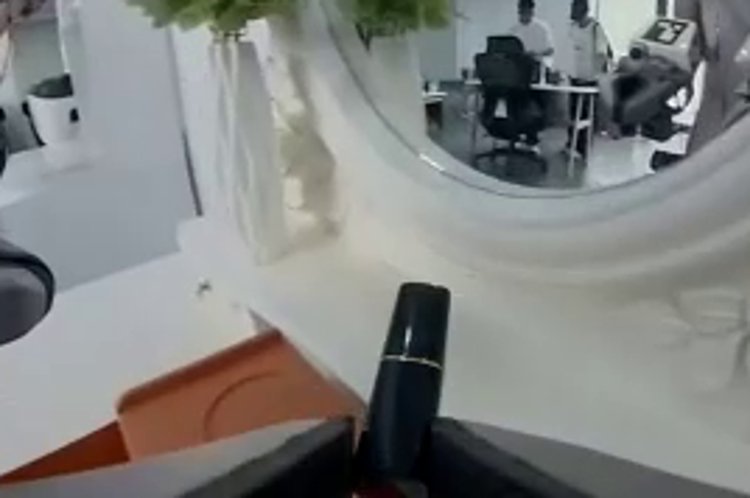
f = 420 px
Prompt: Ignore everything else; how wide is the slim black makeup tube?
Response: That'd be about 2.0 cm.

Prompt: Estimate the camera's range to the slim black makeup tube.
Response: I'd say 12.3 cm.

